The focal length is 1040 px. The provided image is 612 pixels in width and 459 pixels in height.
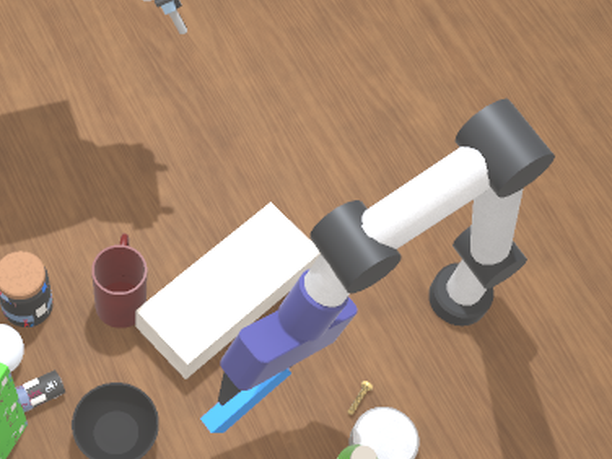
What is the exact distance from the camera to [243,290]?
1.36 meters

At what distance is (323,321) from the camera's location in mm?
1092

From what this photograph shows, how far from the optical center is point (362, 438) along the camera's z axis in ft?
4.33

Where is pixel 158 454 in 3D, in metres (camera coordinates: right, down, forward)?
(-0.187, 0.287, 1.306)

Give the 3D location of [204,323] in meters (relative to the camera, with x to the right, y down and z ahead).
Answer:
(-0.131, 0.121, 1.336)

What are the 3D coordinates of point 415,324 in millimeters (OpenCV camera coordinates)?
(150, 131, 1443)

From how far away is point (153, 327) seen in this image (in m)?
1.32

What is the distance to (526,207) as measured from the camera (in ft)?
5.10

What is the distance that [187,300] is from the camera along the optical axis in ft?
4.42

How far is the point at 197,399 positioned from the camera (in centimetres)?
134.8

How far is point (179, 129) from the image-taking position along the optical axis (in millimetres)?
1535

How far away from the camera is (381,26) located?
1673mm
